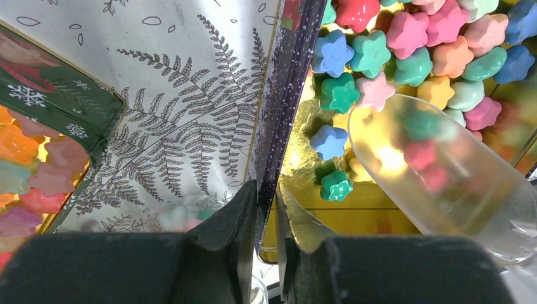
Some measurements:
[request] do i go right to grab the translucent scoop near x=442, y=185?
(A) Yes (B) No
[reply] (A) Yes
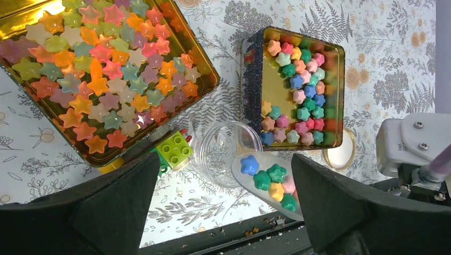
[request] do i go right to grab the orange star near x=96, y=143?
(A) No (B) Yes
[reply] (A) No
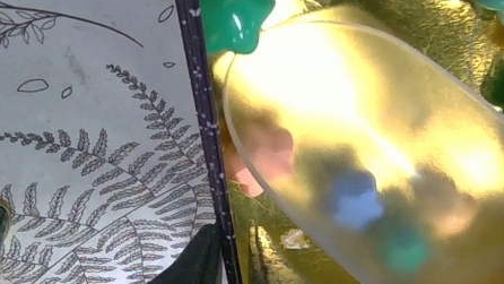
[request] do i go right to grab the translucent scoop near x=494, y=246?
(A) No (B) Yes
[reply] (B) Yes
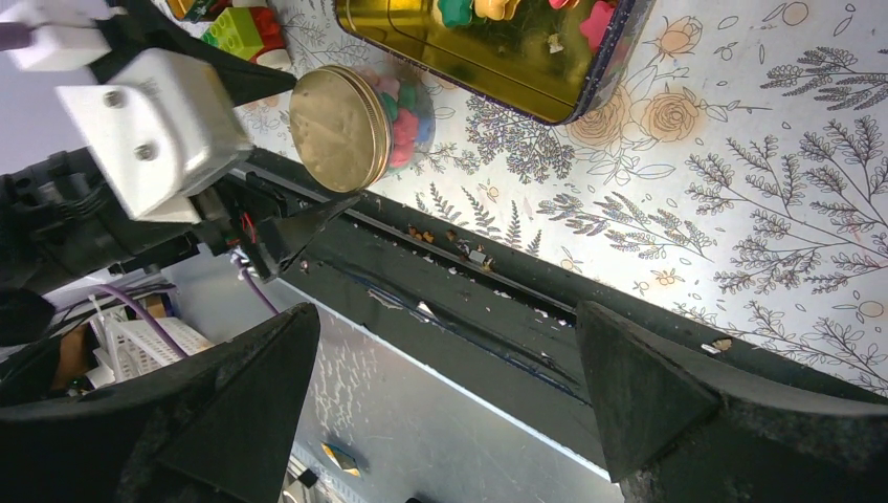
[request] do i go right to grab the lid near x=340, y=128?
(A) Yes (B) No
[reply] (B) No
